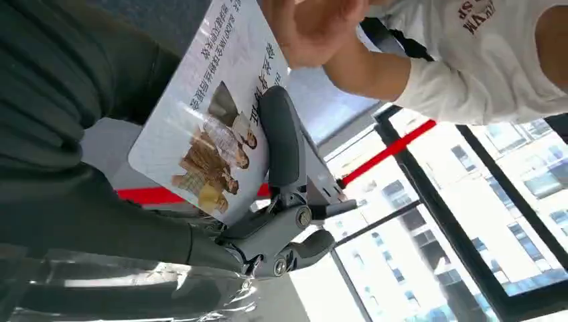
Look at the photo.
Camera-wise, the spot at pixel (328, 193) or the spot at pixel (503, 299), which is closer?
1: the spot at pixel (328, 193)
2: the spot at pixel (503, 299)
1
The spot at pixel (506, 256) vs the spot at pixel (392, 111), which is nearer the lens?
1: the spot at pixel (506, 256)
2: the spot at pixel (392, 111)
1
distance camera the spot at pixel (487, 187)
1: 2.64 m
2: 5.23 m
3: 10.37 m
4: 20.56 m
1
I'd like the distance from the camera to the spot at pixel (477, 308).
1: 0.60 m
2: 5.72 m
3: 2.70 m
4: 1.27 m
3
